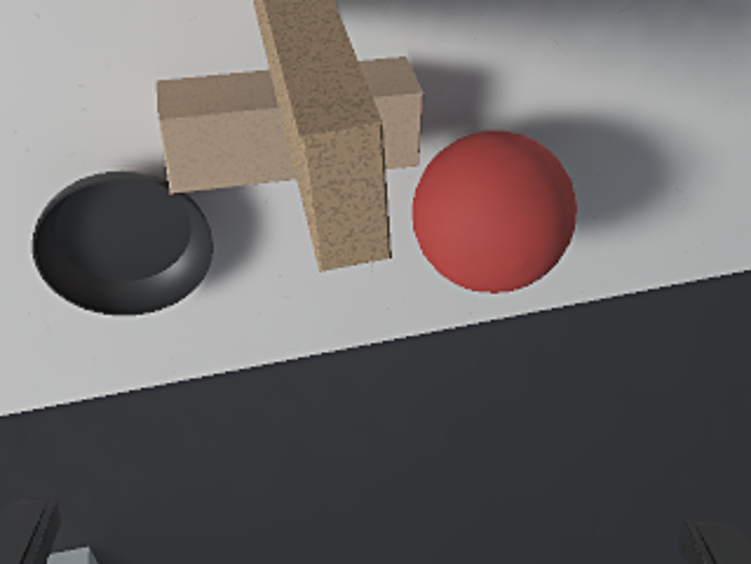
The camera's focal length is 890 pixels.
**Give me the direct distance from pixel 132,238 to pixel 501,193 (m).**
0.157

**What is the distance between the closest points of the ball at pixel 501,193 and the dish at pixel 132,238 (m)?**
0.084

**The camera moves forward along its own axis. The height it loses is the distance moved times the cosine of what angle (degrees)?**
44

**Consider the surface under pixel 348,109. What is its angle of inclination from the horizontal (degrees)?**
90

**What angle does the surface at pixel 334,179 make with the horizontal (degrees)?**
0

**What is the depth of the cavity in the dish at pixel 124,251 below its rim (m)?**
0.014

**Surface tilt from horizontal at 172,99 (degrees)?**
90

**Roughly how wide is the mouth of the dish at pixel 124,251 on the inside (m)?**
0.071

